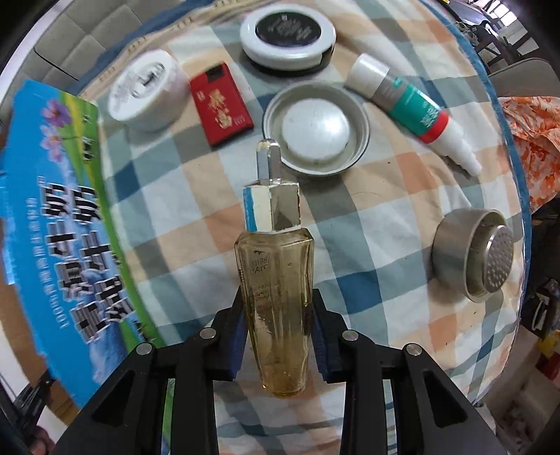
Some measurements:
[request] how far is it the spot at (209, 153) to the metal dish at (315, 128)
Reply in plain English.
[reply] That's roughly 6.7 centimetres.
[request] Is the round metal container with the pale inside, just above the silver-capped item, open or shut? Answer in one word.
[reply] Open
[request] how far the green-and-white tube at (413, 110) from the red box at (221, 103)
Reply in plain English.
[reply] It comes to 12.6 centimetres.
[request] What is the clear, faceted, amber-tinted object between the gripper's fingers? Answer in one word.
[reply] Bottle
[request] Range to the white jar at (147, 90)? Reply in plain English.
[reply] Close to 9.1 centimetres.
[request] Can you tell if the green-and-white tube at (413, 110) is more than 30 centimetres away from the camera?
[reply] no
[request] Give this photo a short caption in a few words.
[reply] Gripper over small items on checkered cloth
